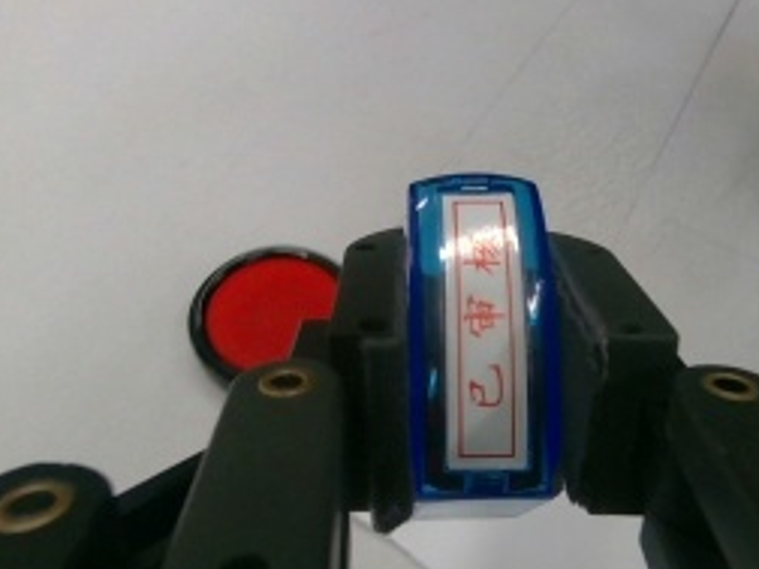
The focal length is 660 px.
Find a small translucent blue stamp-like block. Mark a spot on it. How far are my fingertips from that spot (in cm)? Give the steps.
Where the fingertips would meet: pixel (456, 321), depth ≈ 10.8 cm
Small translucent blue stamp-like block: pixel (483, 281), depth ≈ 10.3 cm
Forward = object depth − fingertip depth = 10.3 − 10.8 = -0.5 cm
Right of the fingertips ≈ 0.4 cm
Down from the fingertips ≈ -0.6 cm
Total distance = √(forward² + right² + down²) = √((-0.5)² + 0.4² + (-0.6)²) = 0.9 cm
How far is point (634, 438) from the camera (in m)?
0.089
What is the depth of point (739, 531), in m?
0.062
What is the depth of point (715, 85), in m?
0.381
